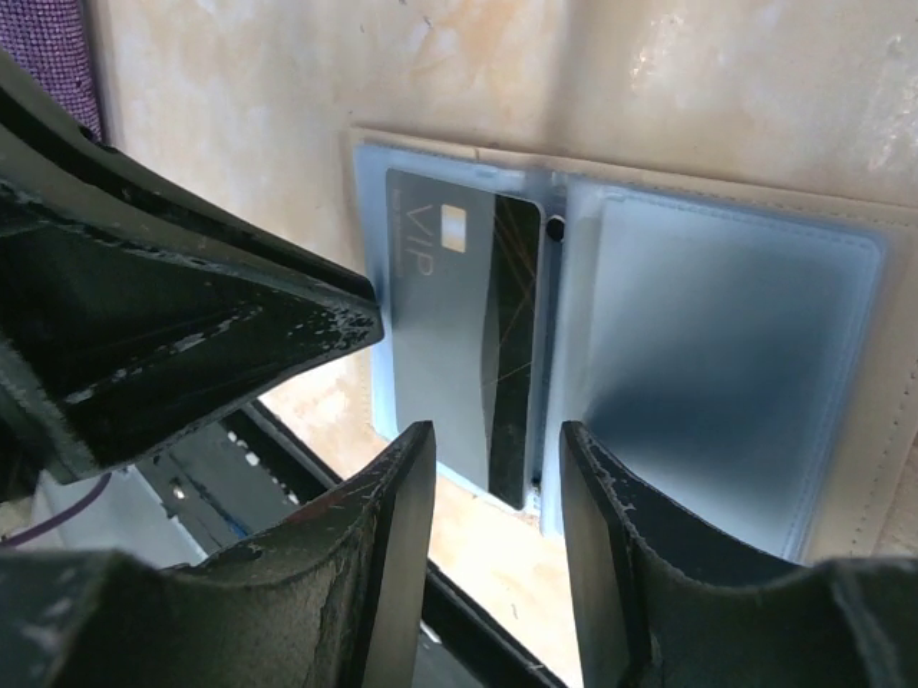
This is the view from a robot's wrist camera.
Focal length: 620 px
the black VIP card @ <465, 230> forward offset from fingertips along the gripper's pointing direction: 4.0cm
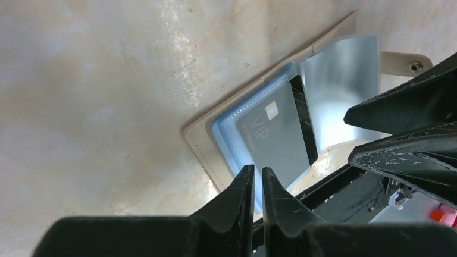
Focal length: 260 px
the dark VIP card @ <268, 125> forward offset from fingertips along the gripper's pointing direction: 3.5cm
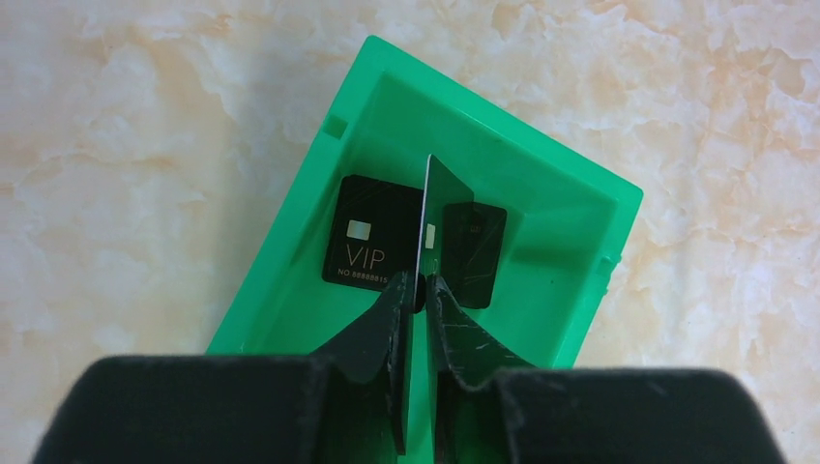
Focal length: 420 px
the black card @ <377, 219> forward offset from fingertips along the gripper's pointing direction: 5.9cm
